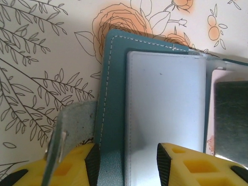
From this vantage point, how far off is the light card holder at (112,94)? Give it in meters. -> The camera's distance to the light card holder at (112,94) comes out to 0.092 m.
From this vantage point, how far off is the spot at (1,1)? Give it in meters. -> The camera's distance to the spot at (1,1) comes out to 0.075 m.
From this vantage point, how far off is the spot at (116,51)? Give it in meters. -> The camera's distance to the spot at (116,51) comes out to 0.092 m.
